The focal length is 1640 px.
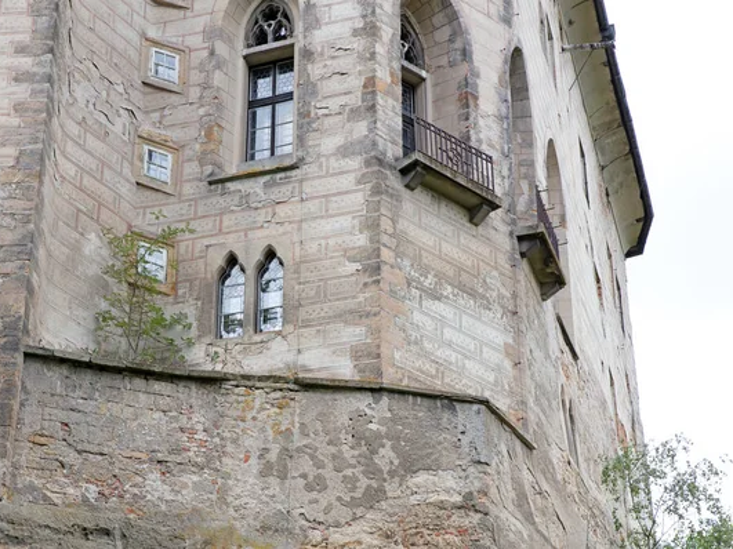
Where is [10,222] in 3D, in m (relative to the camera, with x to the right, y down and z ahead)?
(-3.66, -0.53, 16.84)

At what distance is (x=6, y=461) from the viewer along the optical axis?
15.3m

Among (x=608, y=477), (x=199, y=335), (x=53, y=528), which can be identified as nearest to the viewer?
(x=53, y=528)

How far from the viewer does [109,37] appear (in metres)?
19.5

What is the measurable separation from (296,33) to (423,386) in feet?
16.4

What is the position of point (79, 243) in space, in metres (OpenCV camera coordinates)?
(-3.15, -0.34, 17.99)

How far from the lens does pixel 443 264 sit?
735 inches

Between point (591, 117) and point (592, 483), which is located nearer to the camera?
point (592, 483)

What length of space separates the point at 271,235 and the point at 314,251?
0.60 m

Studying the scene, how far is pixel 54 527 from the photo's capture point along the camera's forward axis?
50.4 ft

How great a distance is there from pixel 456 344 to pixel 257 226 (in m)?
2.63

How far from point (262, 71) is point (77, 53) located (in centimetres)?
247

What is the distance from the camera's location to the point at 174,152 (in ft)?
64.3

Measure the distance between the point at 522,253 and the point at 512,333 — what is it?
1.23 metres

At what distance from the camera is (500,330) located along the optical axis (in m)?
19.0

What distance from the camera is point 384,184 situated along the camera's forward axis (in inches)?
726

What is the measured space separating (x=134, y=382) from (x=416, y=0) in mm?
6794

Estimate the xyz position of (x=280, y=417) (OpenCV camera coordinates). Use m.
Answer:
(-0.88, 1.47, 16.80)

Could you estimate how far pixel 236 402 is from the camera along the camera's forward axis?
1675 cm

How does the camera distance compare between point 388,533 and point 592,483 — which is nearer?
point 388,533

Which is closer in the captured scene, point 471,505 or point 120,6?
point 471,505

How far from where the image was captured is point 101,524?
51.1 ft

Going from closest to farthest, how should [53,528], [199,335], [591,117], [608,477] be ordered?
[53,528] → [199,335] → [608,477] → [591,117]
